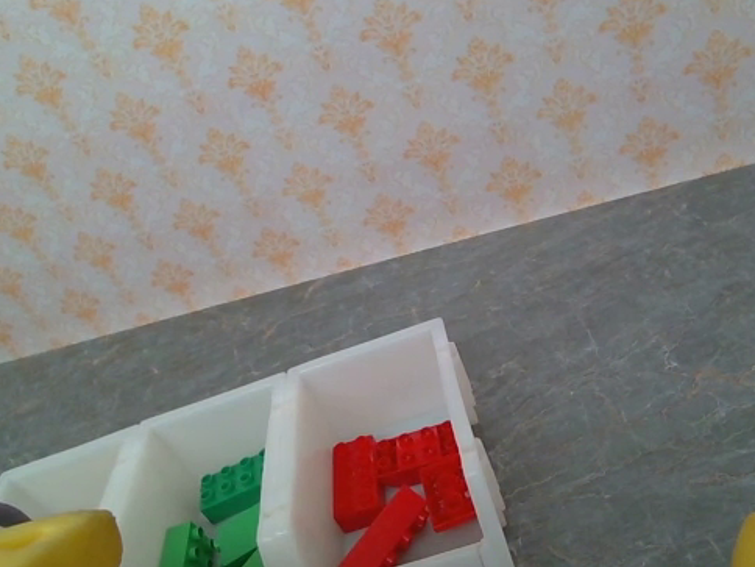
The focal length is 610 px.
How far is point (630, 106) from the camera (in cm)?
60.0
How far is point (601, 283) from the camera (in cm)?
53.2
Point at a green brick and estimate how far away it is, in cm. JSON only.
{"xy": [187, 552], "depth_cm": 40.6}
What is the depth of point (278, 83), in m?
0.603
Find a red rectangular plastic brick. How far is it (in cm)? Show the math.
Location: (401, 519)
Opposite edges: (369, 528), (401, 554)
Span in pixels = √((401 − 369)² + (554 − 528)²) = 41 px
Physical span ≈ 2.5 cm
Depth = focal length × physical span ÷ span in pixels = 610 × 2.5 ÷ 41 = 37.2 cm
